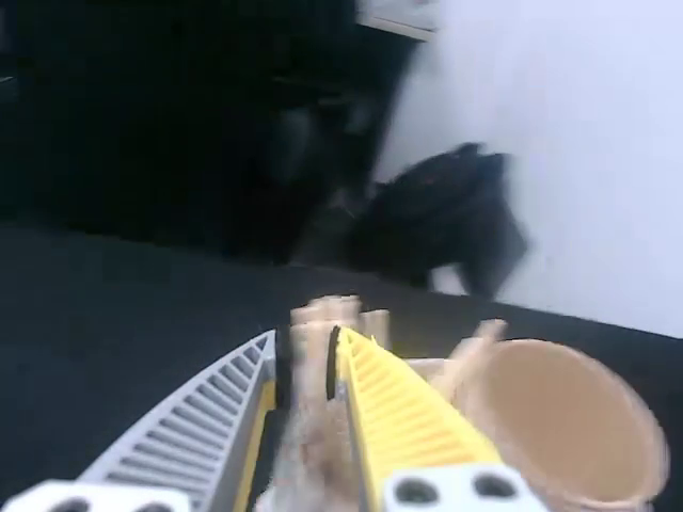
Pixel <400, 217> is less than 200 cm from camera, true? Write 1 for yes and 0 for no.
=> 1
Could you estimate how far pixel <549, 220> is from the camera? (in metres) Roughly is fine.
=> 0.95 m
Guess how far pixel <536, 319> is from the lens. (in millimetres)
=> 507 mm
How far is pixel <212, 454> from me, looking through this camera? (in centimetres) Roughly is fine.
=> 8 cm
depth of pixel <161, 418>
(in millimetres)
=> 89 mm
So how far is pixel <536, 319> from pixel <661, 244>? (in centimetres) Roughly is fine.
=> 36 cm
